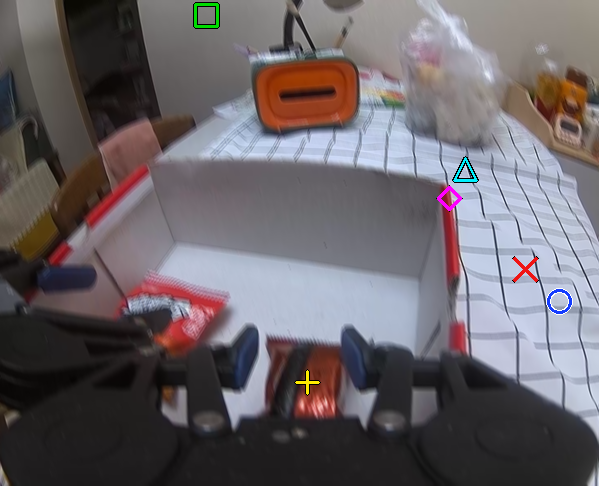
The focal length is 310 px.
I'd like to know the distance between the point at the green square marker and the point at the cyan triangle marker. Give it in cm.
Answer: 93.5 cm
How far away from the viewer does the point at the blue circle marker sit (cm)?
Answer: 22.2 cm
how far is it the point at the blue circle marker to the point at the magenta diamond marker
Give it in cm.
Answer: 18.4 cm
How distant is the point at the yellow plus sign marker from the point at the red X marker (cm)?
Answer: 26.6 cm
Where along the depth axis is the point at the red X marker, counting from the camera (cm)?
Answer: 26.3 cm
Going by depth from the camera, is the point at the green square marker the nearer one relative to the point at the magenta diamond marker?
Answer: No
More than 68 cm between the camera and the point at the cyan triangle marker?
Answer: No
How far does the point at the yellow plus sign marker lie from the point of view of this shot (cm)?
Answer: 15.9 cm
